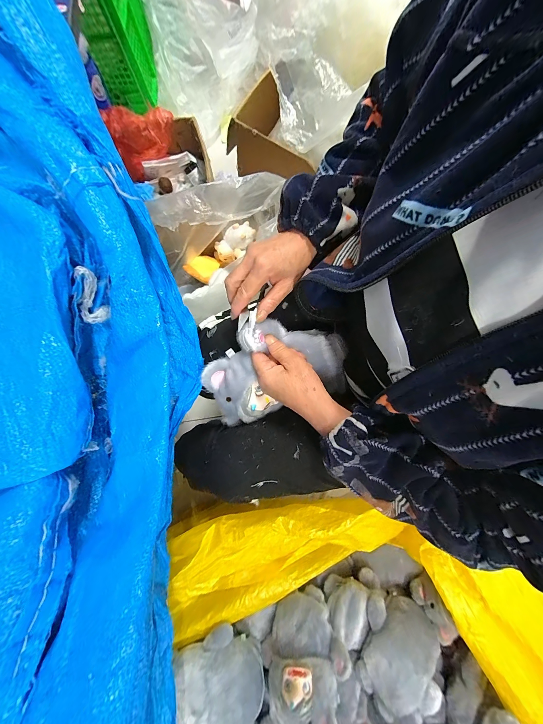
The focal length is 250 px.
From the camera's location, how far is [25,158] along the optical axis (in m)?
0.237

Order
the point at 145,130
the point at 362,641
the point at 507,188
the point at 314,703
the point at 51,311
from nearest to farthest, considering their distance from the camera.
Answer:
the point at 507,188 < the point at 51,311 < the point at 314,703 < the point at 362,641 < the point at 145,130

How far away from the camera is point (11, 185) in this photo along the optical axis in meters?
0.238

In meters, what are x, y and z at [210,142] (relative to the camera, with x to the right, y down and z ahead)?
(-0.216, -0.774, 0.892)

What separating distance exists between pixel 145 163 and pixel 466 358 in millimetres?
842

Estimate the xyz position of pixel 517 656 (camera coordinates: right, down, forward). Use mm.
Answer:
(423, 506, 434)

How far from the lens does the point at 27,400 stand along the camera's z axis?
212 mm

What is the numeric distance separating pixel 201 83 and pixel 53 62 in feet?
2.732

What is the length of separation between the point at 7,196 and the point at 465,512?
0.509m

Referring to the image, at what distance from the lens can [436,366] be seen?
18.5 cm

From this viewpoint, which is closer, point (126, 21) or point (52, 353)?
point (52, 353)

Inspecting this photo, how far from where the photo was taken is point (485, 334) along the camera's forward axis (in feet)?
0.541

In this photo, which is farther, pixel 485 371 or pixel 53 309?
pixel 53 309

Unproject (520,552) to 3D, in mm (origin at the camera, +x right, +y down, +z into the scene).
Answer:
(191, 146, 194)

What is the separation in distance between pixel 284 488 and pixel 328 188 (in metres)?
0.361

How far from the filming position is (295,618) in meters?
0.535

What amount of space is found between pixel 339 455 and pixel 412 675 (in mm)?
617

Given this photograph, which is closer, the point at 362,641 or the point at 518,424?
the point at 518,424

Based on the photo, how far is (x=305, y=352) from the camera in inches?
13.08

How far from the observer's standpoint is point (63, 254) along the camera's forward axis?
0.236m

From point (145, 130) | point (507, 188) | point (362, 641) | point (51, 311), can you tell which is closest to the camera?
point (507, 188)

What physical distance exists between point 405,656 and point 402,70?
3.029 feet

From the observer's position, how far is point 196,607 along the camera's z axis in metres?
0.536
